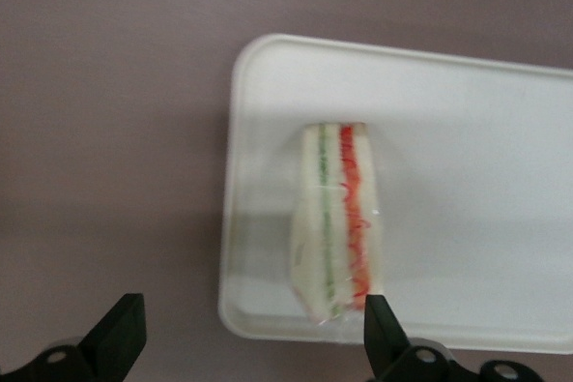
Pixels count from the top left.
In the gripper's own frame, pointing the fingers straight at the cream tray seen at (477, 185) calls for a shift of 18cm right and 2cm up.
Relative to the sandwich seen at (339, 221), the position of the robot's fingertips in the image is lower.
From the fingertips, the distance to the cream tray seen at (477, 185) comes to 24cm.
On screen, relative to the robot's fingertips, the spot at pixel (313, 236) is higher.
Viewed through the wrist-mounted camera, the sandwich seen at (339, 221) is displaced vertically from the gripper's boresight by 1cm up.
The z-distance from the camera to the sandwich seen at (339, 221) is 25cm.
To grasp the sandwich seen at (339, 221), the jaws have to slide right.
